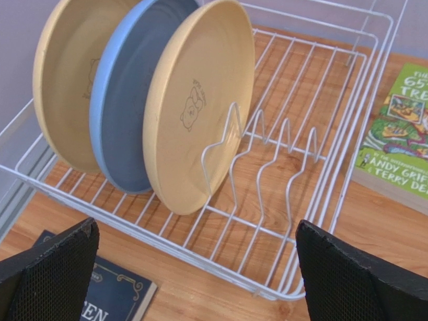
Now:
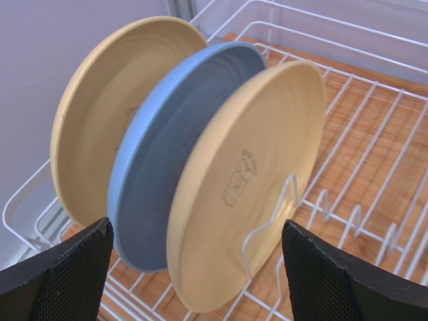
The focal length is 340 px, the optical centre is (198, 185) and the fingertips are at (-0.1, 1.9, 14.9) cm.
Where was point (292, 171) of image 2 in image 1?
[234, 101]
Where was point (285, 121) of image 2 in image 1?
[225, 56]
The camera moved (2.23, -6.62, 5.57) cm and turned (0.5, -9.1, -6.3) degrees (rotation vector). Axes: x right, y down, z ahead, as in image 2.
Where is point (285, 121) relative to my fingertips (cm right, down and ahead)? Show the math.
Match in image 1: (225, 56)
Lens distortion: small
Without the rotation = (225, 56) rotated by (-0.5, 9.1, 6.3) degrees = (295, 63)
Parallax in y = 63 - 121 = -58 px
Pixels from centre = 63 - 185 = -122 px
Depth = (focal length × move down - pixels from centre × move ahead) / parallax = (340 × (-6.62) - (-122) × 5.57) / (-58) = (-2250.8 - (-679.54)) / (-58) = -1571.26 / (-58) = 27.1 cm
Right of the camera = (x - centre x) × depth / focal length = (285 - 198) × 27.1 / 340 = 6.9 cm
Down from the camera = (y - centre y) × depth / focal length = (121 - 185) × 27.1 / 340 = -5.1 cm
From the fingertips = (right, down, depth) - fingertips = (6.9, -5.1, 27.1) - (-0.1, 1.9, 14.9) = (7.0, -7.0, 12.2) cm
If I closed now, would that point be between the fingertips? no
